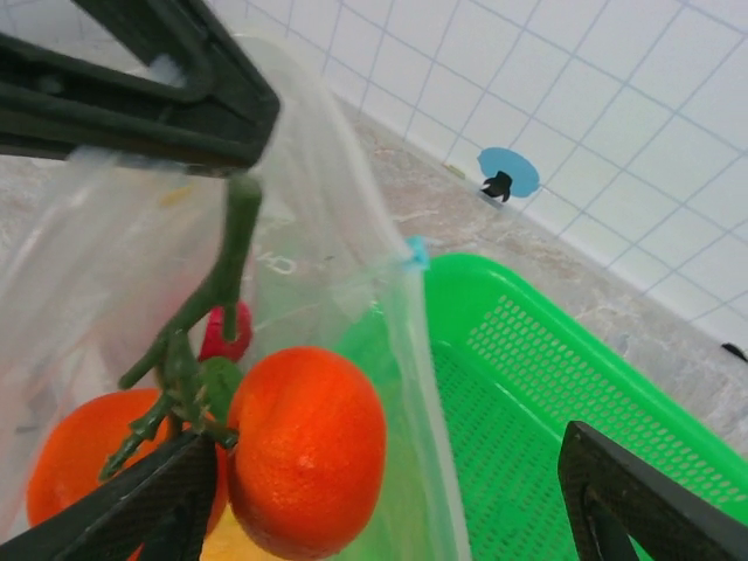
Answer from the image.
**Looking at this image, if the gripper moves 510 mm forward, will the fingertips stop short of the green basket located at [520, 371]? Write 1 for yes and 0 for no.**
0

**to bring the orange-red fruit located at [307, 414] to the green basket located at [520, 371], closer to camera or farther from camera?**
farther

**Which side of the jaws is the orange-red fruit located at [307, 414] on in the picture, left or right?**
left

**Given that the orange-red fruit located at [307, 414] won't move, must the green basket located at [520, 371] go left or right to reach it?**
left

